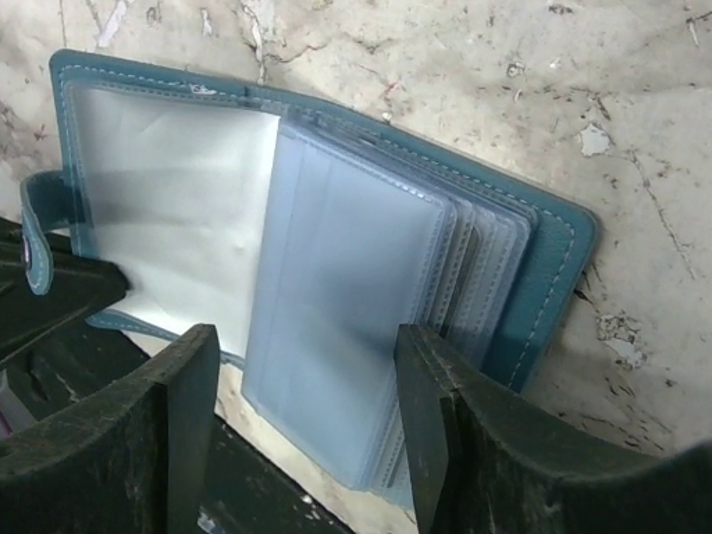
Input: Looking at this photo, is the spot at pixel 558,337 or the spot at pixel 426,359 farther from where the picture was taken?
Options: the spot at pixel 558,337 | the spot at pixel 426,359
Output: the spot at pixel 558,337
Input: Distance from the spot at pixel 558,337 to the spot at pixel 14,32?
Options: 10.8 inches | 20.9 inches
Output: 10.8 inches
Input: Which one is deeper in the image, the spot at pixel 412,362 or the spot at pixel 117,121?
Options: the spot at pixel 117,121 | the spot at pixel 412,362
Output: the spot at pixel 117,121
